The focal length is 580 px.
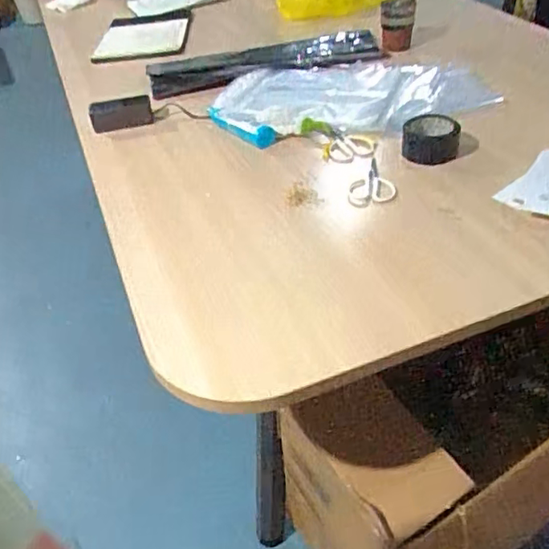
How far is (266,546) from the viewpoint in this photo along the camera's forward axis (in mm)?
1256

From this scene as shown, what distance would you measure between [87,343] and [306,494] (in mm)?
573

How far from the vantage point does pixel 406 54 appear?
1497 millimetres

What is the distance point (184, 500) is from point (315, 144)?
0.844 metres

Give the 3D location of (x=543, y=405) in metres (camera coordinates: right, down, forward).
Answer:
(0.436, 0.212, 0.937)

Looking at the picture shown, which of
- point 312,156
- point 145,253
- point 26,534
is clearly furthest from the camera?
point 145,253

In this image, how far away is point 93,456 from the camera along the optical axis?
4.373 ft

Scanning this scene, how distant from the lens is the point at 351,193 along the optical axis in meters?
0.980

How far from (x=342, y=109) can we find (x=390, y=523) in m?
0.805

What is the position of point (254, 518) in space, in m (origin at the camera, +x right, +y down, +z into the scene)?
(-0.045, 0.539, 1.278)

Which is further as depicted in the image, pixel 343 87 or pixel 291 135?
pixel 343 87

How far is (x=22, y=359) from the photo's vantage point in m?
1.296

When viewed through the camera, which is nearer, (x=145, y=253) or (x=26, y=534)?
(x=26, y=534)

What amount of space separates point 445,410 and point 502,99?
27.88 inches

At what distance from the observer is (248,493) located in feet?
4.231

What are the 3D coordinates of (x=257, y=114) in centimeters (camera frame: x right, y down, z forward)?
(-3.5, -32.7, 118.1)

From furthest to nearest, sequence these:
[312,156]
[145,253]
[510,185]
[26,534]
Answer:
[145,253] > [312,156] > [510,185] > [26,534]

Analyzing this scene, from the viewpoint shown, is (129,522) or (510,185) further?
(129,522)

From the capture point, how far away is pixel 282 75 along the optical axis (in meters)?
1.336

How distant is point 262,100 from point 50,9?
120.0 centimetres

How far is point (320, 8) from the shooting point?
179.0 centimetres

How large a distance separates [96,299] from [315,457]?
57.0 cm

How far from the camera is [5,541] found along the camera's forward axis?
0.372m
